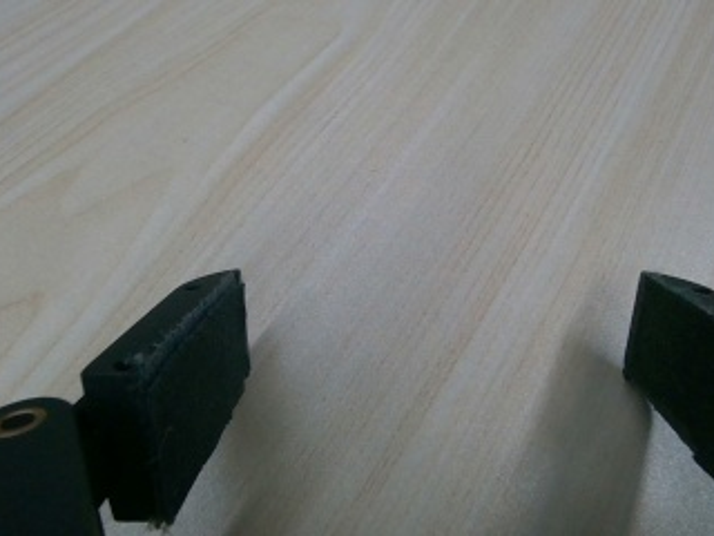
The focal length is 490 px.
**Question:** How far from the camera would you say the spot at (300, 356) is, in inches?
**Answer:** 4.1 inches.

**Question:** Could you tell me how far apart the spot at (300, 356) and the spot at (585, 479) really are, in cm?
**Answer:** 6.2 centimeters.

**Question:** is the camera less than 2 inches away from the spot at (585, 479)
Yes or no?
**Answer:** No.

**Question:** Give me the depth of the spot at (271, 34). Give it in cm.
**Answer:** 15.6 centimeters.

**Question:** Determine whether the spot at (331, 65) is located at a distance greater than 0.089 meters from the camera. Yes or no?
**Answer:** Yes.

